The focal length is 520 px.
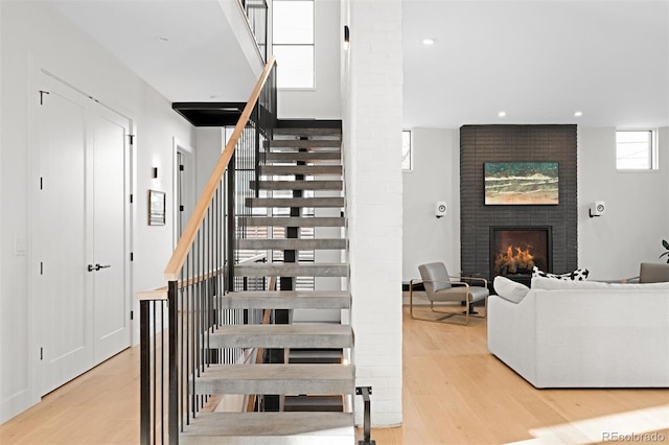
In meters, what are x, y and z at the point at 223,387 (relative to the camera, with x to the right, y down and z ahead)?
(-0.67, 0.99, 3.12)

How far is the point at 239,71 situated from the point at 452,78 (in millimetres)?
2738

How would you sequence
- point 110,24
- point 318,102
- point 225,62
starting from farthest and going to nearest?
1. point 318,102
2. point 225,62
3. point 110,24

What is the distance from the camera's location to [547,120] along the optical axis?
9.06 metres

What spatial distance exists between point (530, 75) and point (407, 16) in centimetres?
254

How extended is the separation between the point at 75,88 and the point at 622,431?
5.08 metres

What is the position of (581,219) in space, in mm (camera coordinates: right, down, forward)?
(4592, -49, 9672)

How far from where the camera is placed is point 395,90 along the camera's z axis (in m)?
3.61

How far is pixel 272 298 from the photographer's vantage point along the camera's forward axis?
3820 millimetres

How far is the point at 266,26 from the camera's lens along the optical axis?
7336 millimetres

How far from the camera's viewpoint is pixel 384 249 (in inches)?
141

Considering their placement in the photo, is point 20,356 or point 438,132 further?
point 438,132

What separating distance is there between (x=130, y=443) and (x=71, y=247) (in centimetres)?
212

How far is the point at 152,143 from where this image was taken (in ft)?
21.3

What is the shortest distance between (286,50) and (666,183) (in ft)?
24.3

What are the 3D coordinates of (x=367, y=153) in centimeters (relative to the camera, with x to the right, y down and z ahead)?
(23, -48, 360)

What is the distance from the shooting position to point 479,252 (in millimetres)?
9344

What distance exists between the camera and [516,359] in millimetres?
4766

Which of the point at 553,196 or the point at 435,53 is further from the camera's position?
the point at 553,196

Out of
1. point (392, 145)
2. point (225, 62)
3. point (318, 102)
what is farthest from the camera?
point (318, 102)

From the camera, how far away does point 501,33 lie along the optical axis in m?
5.25

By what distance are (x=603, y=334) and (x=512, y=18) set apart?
9.73 feet

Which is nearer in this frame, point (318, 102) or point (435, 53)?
point (435, 53)
